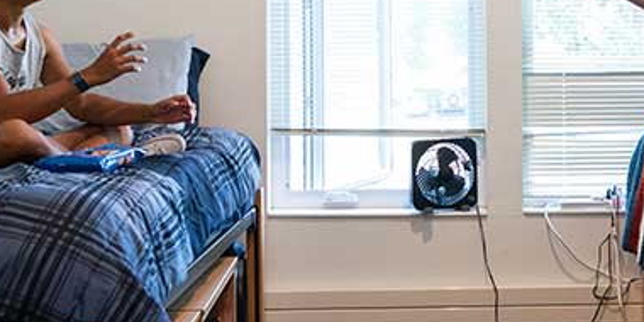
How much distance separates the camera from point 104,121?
2553mm

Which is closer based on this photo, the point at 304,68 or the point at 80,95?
the point at 80,95

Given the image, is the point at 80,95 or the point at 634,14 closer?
the point at 80,95

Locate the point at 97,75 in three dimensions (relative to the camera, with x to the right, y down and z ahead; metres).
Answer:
(-0.49, -0.19, 2.20)

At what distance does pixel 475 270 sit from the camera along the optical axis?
3184mm

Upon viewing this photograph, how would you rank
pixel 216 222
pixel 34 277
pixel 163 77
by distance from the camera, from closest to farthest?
pixel 34 277
pixel 216 222
pixel 163 77

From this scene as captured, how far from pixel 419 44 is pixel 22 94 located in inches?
57.0

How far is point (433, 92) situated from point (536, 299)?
0.78m

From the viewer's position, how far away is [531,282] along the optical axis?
124 inches

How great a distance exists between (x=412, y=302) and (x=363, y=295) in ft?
0.53

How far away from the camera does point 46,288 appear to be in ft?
4.97

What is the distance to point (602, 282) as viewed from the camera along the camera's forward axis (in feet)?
10.2

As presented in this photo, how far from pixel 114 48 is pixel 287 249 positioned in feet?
4.18

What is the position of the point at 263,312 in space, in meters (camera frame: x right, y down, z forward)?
(-0.18, 0.48, 3.09)

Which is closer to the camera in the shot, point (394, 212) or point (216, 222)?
point (216, 222)

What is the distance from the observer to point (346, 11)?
3271 millimetres

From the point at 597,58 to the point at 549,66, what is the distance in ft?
0.56

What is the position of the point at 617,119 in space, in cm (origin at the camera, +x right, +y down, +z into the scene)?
(102, -14, 320)

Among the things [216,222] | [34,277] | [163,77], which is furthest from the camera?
[163,77]

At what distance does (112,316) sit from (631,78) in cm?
223

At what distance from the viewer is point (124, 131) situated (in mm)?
2612

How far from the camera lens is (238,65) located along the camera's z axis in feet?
10.6

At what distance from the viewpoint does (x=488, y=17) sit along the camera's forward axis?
3.14 meters
